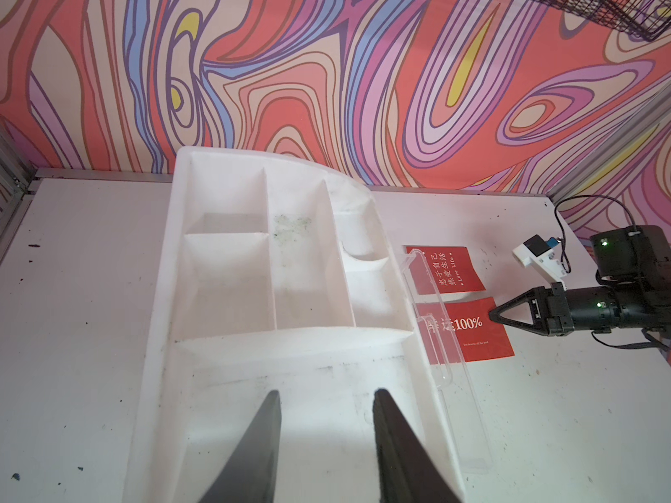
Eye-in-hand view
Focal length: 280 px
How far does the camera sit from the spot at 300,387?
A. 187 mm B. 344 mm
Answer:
A
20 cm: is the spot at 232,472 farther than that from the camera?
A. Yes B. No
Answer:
B
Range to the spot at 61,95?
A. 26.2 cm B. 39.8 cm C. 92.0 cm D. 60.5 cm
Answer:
B
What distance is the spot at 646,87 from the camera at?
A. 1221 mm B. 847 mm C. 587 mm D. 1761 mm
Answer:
C
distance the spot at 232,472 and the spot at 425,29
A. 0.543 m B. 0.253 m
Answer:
A
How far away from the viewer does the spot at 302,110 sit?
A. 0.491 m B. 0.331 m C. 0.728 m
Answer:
A
